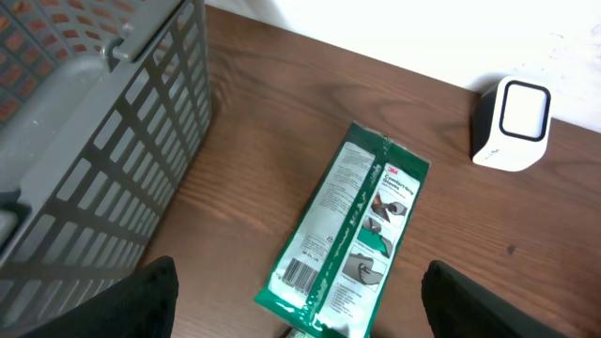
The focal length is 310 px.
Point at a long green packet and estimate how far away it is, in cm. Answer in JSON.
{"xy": [322, 290], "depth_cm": 36.1}
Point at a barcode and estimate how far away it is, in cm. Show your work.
Pixel: (299, 277)
Edges: (286, 269), (313, 282)
Size in pixels = √((313 − 286)² + (282 − 269)²) = 30 px
Real size ≈ 3.5 cm
Depth = focal length × real size / size in pixels = 310 × 3.5 / 30 = 36.2 cm
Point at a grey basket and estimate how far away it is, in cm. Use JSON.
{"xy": [99, 183], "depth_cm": 20.1}
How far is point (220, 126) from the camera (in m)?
0.46
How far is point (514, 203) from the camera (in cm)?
47.2
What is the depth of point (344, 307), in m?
0.36
